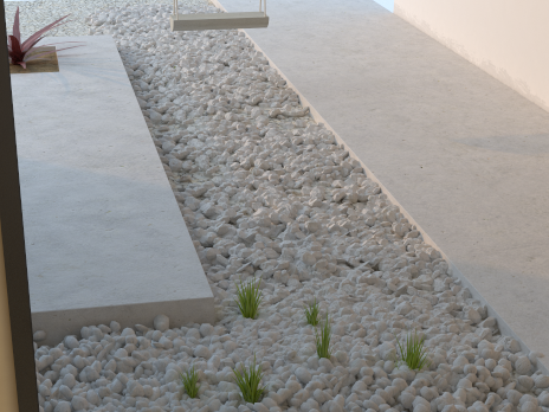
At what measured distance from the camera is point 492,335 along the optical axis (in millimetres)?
3103

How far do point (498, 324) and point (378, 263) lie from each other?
20.5 inches

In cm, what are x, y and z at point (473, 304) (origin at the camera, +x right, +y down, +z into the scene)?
(61, 30, 323)

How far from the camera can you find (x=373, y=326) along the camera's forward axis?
3.05 metres

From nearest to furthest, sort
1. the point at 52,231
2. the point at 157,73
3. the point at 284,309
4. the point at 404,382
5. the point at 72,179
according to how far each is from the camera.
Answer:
1. the point at 404,382
2. the point at 284,309
3. the point at 52,231
4. the point at 72,179
5. the point at 157,73

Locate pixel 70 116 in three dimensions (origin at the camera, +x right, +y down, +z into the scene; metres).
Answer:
(-0.90, -0.39, 4.62)

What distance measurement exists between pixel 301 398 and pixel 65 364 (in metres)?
0.65

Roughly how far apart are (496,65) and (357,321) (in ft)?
9.23

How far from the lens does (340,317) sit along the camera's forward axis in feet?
10.2

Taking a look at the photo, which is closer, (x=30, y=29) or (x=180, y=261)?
(x=180, y=261)

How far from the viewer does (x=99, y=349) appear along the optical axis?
286 cm

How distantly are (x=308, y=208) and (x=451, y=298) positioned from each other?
788 mm

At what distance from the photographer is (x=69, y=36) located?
6504 mm

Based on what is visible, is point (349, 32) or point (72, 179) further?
point (349, 32)

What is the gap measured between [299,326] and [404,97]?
2.38 metres

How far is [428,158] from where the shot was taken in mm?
4387

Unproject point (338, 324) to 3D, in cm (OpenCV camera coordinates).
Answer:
(19, 35, 304)

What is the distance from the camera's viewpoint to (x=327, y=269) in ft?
11.2

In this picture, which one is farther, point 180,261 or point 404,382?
point 180,261

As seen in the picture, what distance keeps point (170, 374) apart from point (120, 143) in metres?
1.74

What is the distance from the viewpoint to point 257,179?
4.19 metres

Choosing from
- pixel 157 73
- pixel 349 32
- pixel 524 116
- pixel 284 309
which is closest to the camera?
pixel 284 309

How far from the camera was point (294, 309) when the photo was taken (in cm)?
315
